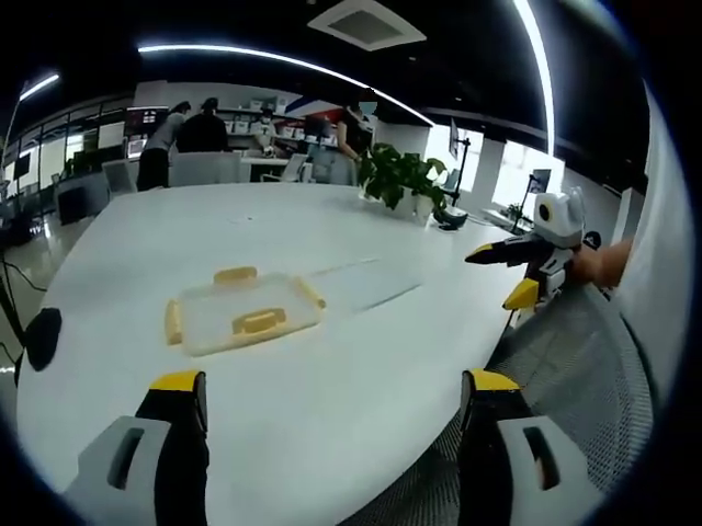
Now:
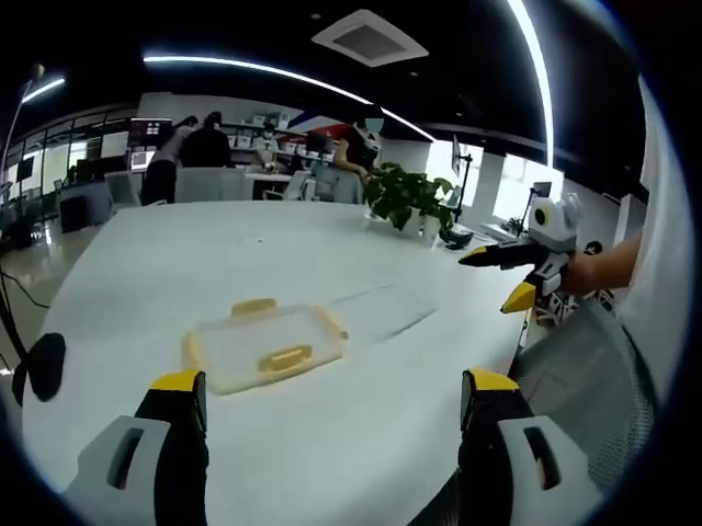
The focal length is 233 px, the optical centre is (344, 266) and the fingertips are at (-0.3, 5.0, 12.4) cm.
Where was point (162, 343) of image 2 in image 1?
[149, 311]
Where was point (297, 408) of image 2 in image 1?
[268, 369]
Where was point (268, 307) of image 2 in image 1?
[249, 276]
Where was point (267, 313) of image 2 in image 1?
[248, 282]
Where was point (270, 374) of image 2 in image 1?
[244, 336]
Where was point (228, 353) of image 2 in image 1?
[208, 318]
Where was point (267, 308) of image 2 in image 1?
[248, 277]
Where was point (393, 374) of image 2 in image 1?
[370, 343]
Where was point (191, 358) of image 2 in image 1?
[172, 323]
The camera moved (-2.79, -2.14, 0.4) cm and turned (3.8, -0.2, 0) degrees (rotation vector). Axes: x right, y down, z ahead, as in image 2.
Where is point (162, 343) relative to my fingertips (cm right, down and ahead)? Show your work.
In image 1: (149, 311)
Lens distortion: too large to triangulate
Depth ≈ 20.4 cm
Right of the camera ≈ -21.9 cm
Down from the camera ≈ 9.3 cm
Offset = (right, down, depth) - fingertips = (-21.9, 9.3, 20.4) - (-0.3, 5.0, 12.4) = (-21.6, 4.3, 8.0) cm
Between the fingers? no
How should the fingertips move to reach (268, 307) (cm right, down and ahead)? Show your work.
In image 1: (249, 276)
Lens distortion: too large to triangulate
Depth ≈ 29.6 cm
Right of the camera ≈ -10.2 cm
Down from the camera ≈ 5.5 cm
Offset = (right, down, depth) - fingertips = (-10.2, 5.5, 29.6) - (-0.3, 5.0, 12.4) = (-9.9, 0.5, 17.2) cm
Between the fingers? no
